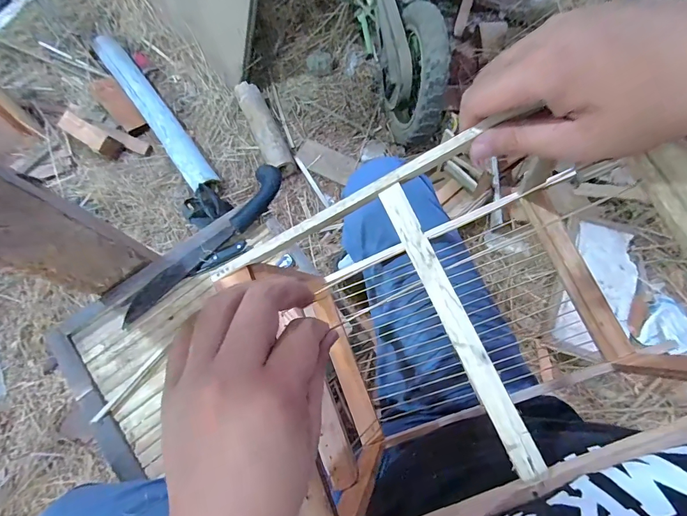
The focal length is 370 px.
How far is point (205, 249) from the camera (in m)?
0.620
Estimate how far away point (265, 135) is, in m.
1.096
